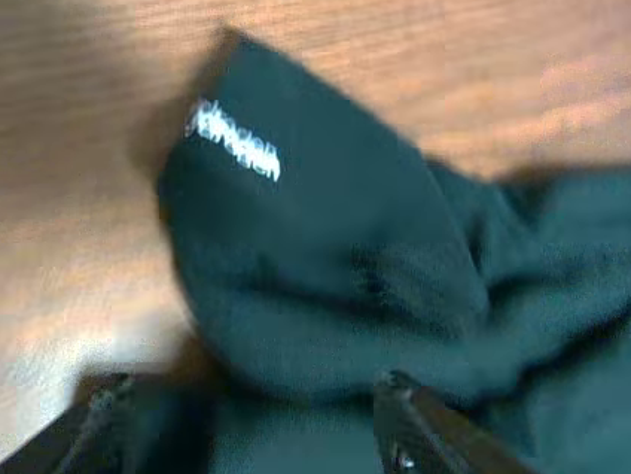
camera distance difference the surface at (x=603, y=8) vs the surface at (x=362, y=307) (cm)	12
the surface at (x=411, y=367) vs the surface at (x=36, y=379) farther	surface at (x=411, y=367)
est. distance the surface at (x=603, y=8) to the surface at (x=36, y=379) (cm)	39
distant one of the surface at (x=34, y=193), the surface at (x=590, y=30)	surface at (x=590, y=30)
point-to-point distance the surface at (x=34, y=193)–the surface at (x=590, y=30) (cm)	34
